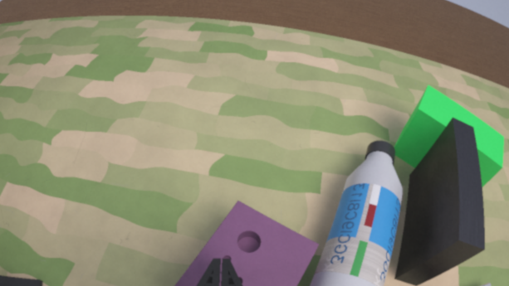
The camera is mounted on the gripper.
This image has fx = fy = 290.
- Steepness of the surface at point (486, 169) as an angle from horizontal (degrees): 90 deg
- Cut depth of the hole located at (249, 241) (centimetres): 1.2 cm
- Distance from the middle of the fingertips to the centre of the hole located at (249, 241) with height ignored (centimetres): 3.1 cm
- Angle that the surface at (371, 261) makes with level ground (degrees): 9 deg
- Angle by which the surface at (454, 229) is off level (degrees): 90 deg
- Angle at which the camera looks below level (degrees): 51 deg
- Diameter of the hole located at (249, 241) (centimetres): 1.6 cm
